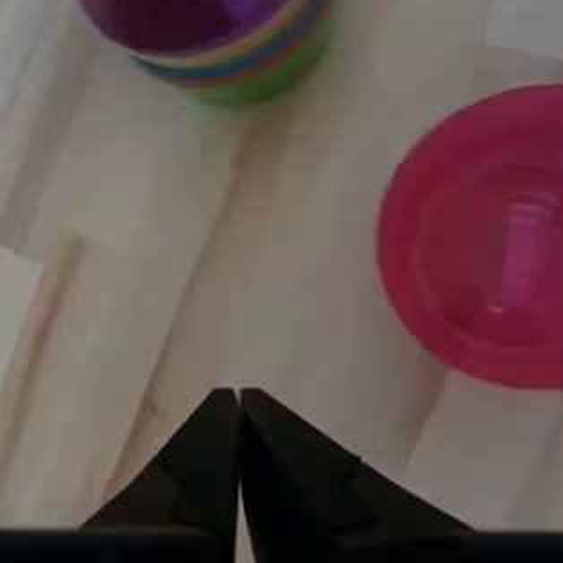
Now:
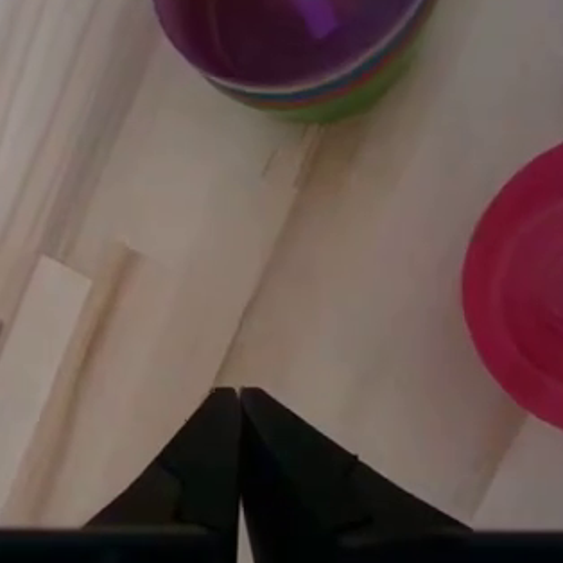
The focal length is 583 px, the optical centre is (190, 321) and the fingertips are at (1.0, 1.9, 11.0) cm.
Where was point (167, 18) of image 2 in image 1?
[94, 5]
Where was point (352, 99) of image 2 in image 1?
[274, 76]
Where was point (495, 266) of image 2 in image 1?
[413, 235]
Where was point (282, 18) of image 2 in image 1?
[203, 3]
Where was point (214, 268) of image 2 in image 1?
[157, 249]
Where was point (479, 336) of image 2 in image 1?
[396, 297]
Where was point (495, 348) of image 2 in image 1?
[413, 309]
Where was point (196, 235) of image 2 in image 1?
[140, 219]
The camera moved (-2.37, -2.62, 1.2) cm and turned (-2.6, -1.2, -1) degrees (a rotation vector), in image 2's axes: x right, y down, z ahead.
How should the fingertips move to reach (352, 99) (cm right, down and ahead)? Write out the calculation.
In image 1: (274, 76)
Lens distortion: small
Without the rotation = (274, 76) rotated by (2.6, 1.2, 1) degrees = (293, 45)
Disparity in x = 293 - 352 = -59 px
Pixels from centre = 293 - 190 = 103 px
Depth = (focal length × move right - pixels from centre × move ahead) / disparity = (583 × (-2.37) - 103 × 1.2) / (-59) = (-1381.71 - 123.6) / (-59) = -1505.31 / (-59) = 25.5 cm
Right of the camera = (x - centre x) × depth / focal length = (352 - 190) × 25.5 / 583 = 7.1 cm
Down from the camera = (y - centre y) × depth / focal length = (99 - 321) × 25.5 / 583 = -9.7 cm
From the fingertips = (right, down, depth) - fingertips = (7.1, -9.7, 25.5) - (1.0, 1.9, 11.0) = (6.1, -11.6, 14.5) cm
Is that point where the fingertips would close? no
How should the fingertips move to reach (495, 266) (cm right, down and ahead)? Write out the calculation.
In image 1: (413, 235)
Lens distortion: small
Without the rotation = (413, 235) rotated by (2.6, 1.2, 1) degrees = (431, 211)
Disparity in x = 431 - 495 = -64 px
Pixels from centre = 431 - 190 = 241 px
Depth = (focal length × move right - pixels from centre × move ahead) / disparity = (583 × (-2.37) - 241 × 1.2) / (-64) = (-1381.71 - 289.2) / (-64) = -1670.91 / (-64) = 26.1 cm
Right of the camera ≈ 13.8 cm
Down from the camera ≈ -2.5 cm
From the fingertips = (right, down, depth) - fingertips = (13.8, -2.5, 26.1) - (1.0, 1.9, 11.0) = (12.8, -4.4, 15.1) cm
Is that point where the fingertips would close? no
